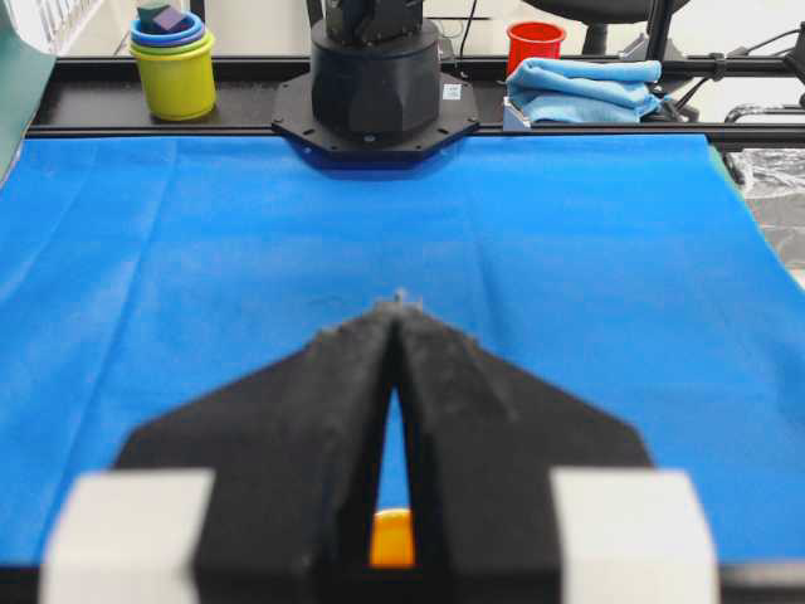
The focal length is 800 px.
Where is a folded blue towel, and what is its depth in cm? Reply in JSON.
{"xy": [585, 88], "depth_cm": 87.5}
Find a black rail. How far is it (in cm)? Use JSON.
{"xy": [150, 130], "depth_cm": 84.6}
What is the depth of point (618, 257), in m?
0.669
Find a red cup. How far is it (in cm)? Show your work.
Position in the image: (536, 42)
Edge pixels: (510, 48), (560, 48)
Apparent span = 560 - 510 = 50 px
Real span ≈ 5.9 cm
Depth = focal length * real span / apparent span = 800 * 5.9 / 50 = 94.4 cm
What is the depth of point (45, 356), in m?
0.564
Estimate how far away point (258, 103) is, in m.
0.925
